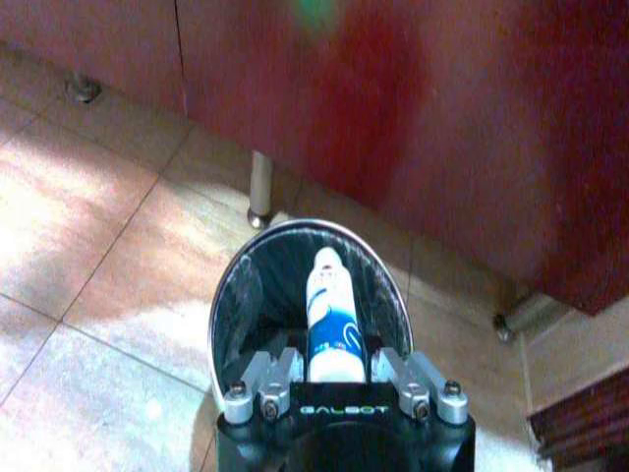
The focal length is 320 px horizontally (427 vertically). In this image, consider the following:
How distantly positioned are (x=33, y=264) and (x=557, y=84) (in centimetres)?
83.9

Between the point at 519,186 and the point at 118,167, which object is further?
the point at 118,167

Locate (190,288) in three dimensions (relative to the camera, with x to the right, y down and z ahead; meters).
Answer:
(-0.246, 0.066, 0.620)

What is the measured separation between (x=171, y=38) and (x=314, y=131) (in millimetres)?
238

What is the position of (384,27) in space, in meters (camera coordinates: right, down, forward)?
(0.083, -0.198, 0.388)

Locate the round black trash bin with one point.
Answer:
[246, 285]

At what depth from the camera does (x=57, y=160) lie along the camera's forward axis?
683 mm

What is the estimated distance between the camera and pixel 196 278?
63.2 cm

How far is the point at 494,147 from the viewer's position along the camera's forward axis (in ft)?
1.418

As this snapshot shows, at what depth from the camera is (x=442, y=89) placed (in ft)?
1.348

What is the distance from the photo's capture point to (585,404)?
0.547 m

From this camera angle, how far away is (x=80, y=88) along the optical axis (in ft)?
2.566

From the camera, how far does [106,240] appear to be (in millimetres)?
626

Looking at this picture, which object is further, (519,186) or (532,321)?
(532,321)

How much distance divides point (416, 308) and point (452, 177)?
30.4 cm

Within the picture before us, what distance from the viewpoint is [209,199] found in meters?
0.725

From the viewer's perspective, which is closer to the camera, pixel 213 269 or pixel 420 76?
pixel 420 76

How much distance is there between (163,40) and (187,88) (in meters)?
0.060
